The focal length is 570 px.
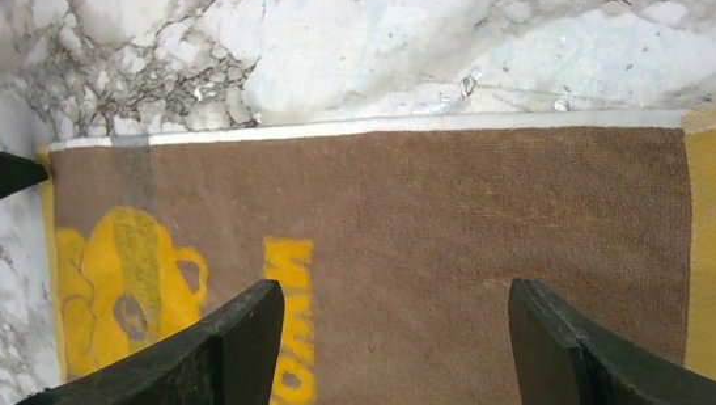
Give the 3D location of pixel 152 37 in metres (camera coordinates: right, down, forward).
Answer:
(-0.129, -0.104, 0.379)

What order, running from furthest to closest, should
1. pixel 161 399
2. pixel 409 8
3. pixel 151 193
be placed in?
1. pixel 151 193
2. pixel 409 8
3. pixel 161 399

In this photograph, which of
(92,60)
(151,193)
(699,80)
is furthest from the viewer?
(92,60)

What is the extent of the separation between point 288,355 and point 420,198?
0.406 feet

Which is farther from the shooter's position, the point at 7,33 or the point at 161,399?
the point at 7,33

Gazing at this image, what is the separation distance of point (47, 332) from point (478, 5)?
1.552ft

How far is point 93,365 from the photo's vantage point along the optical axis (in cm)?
46.2

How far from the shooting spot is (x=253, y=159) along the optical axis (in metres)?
0.323

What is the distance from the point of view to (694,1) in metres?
0.175

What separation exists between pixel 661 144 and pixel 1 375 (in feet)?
2.135

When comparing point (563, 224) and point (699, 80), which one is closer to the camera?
point (699, 80)

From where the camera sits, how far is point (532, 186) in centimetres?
21.7

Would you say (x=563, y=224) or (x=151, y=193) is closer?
(x=563, y=224)

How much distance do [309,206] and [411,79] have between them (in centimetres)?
8.7

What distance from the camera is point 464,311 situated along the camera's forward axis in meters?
0.241

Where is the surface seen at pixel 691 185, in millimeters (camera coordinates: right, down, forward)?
(112, -6, 179)

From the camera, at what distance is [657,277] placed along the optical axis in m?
0.188

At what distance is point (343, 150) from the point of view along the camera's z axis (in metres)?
0.280

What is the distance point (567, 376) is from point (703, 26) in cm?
14.3

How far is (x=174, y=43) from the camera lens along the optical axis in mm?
364

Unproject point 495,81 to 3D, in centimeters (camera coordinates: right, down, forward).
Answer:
(5.6, -4.8, 22.5)

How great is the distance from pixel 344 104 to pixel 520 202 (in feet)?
0.334

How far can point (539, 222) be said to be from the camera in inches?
8.49
